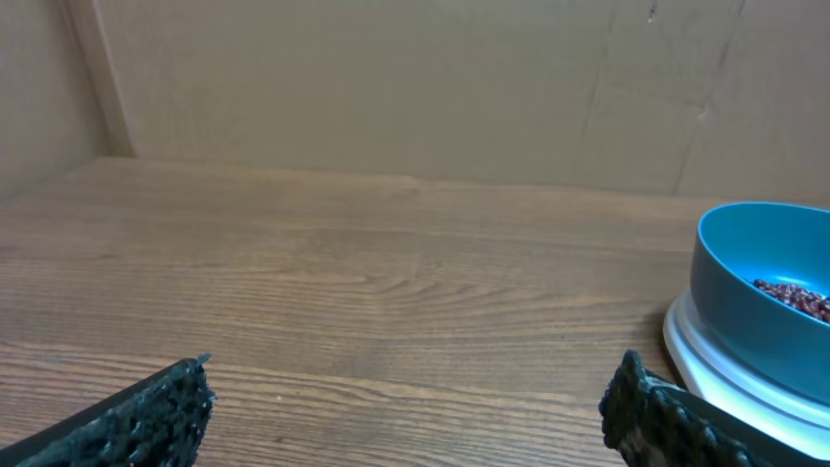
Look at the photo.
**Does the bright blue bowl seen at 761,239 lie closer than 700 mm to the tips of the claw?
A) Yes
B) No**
A)

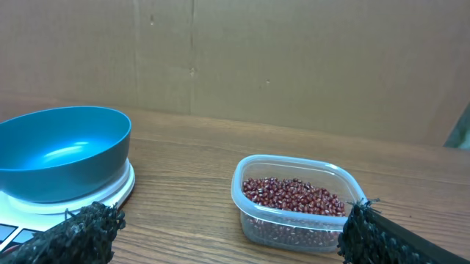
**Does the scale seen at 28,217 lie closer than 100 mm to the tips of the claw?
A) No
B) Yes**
A)

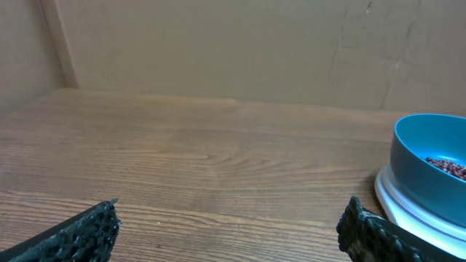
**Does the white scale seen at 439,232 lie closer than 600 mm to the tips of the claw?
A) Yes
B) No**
A)

